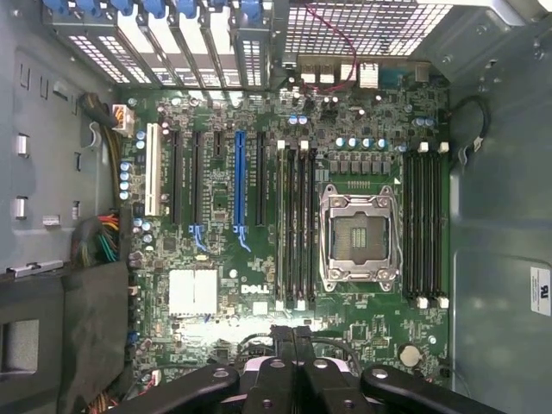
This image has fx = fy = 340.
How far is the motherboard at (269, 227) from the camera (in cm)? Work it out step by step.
Physical size ≈ 30.7 cm
Endpoints: (134, 227), (447, 227)
Size in the image = 447 - 134 = 313 px
Depth = focal length * physical size / size in the image = 340 * 30.7 / 313 = 33.3 cm
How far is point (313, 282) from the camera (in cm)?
33.2
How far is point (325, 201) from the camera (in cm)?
33.4
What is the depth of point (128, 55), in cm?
26.6
